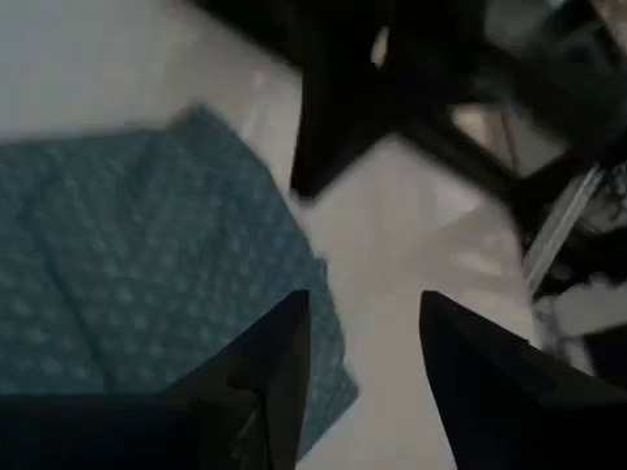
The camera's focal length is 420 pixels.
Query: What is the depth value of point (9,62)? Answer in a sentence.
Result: I'd say 23.1 centimetres.
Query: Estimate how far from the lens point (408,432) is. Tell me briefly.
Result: 26.9 centimetres.
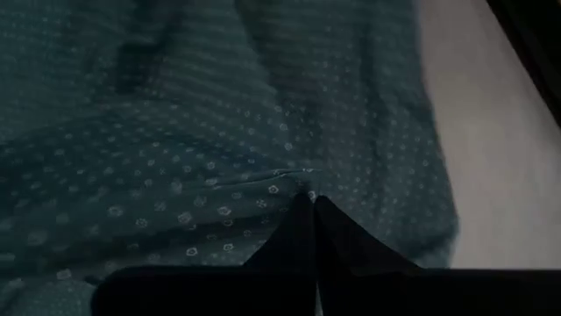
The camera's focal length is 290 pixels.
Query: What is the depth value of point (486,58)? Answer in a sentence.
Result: I'd say 19.0 centimetres.
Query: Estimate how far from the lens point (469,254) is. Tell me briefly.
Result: 21.3 centimetres.
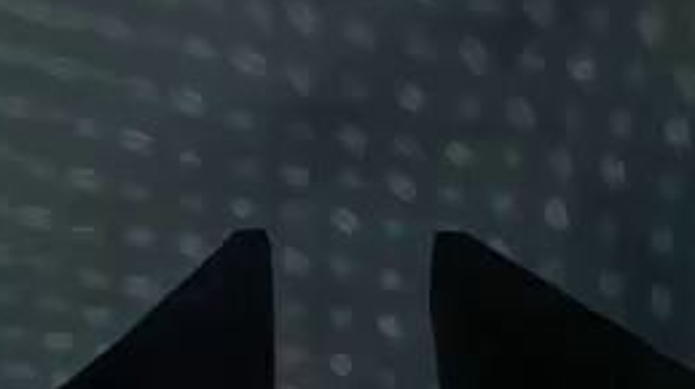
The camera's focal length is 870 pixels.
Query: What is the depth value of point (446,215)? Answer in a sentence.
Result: I'd say 14.3 centimetres.
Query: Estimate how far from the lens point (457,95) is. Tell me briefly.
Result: 13.9 centimetres.
